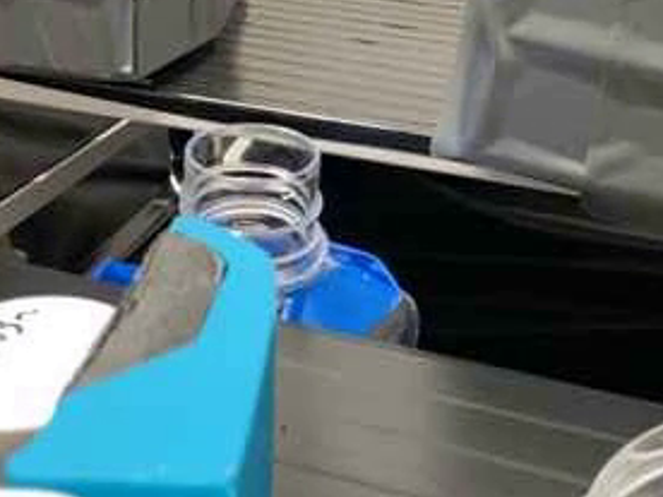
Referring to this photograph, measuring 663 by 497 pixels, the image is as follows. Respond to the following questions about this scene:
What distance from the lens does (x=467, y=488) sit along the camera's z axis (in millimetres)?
193

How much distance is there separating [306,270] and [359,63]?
0.171 meters

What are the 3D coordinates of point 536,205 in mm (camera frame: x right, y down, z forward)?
(66, -14, 336)

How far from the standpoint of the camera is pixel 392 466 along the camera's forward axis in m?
0.198

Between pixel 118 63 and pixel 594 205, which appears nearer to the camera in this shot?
pixel 594 205

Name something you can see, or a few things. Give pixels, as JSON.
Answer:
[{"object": "white cap", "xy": [6, 380]}]

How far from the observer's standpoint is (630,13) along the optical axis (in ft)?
0.918

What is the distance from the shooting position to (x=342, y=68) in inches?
16.03

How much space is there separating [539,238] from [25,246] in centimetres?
25.5

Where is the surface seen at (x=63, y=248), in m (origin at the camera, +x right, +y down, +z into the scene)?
(-0.135, -0.001, 0.533)

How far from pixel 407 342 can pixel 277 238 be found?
47 millimetres

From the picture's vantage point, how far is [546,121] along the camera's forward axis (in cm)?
30.1

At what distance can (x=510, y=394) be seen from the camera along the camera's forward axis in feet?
0.715

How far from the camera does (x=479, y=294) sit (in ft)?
1.722

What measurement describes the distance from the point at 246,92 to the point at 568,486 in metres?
0.218

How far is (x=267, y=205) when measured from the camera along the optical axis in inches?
10.54
